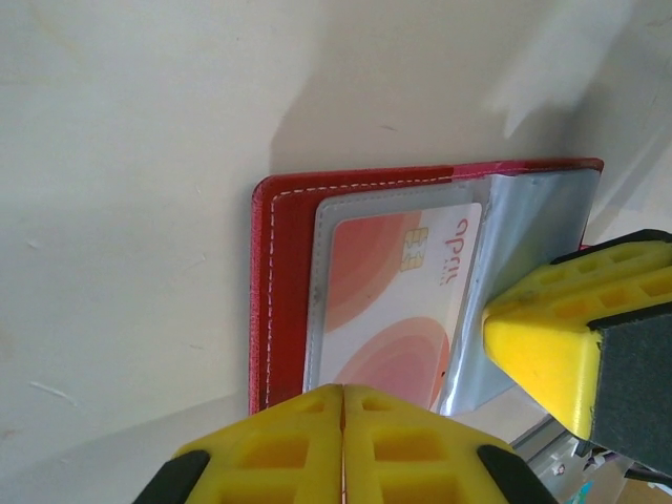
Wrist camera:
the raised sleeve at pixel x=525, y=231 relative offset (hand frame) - 6.3 cm to the right / 1.6 cm up / 6.3 cm forward
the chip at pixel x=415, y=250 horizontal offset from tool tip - 1.9 cm to the right
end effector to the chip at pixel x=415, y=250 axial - 2.9 cm
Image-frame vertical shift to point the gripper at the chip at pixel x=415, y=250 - Up
